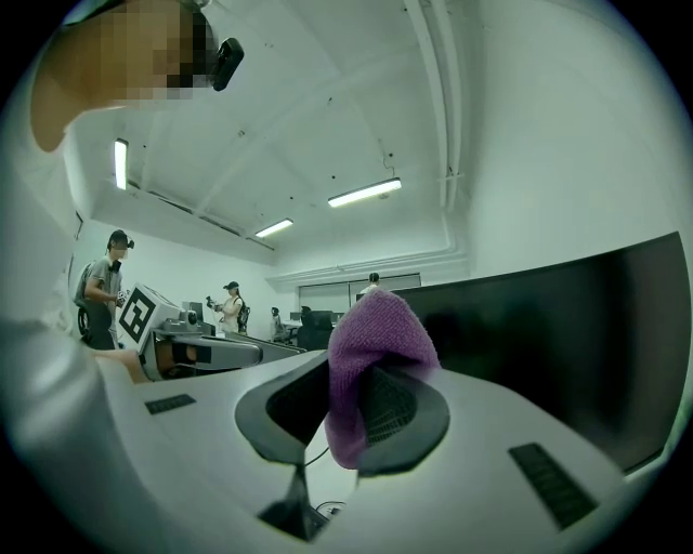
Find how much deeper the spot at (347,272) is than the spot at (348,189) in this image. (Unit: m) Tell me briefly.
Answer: 0.97 m, approximately.
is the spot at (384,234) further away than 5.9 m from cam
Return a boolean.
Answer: false
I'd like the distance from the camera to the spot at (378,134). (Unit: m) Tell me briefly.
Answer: Approximately 1.91 m.
